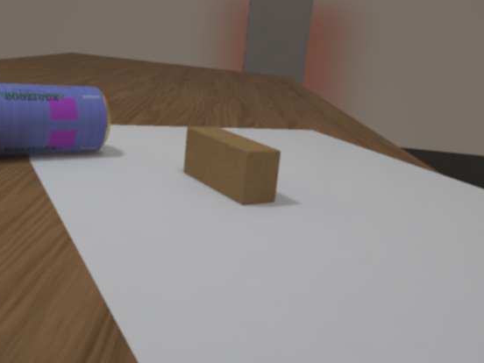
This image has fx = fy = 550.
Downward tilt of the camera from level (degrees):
15°
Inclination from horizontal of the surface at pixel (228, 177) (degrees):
90°
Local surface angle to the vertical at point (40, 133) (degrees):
14°
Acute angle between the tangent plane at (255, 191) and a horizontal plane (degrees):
90°
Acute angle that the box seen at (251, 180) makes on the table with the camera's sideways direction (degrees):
57°
